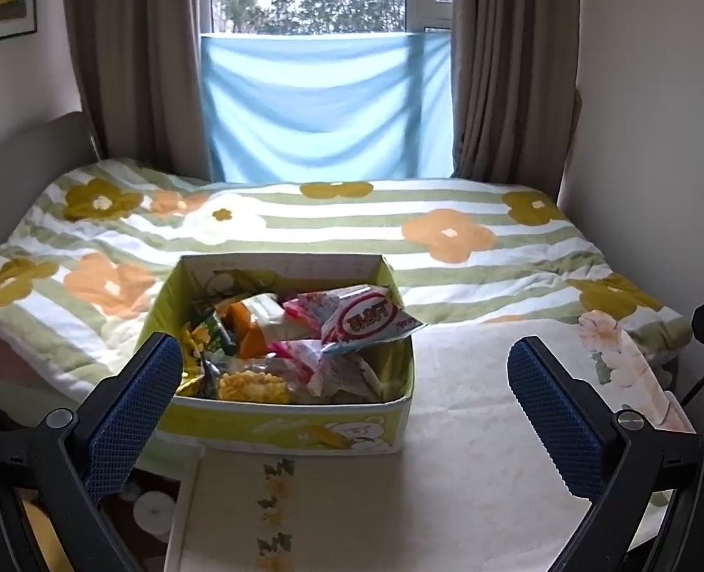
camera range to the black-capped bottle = Black-capped bottle not visible.
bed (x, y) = (322,232)
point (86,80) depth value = 1173 mm.
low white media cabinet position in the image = Low white media cabinet not visible.
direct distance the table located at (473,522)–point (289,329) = 318 mm.
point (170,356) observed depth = 102 mm.
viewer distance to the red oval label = 404 mm.
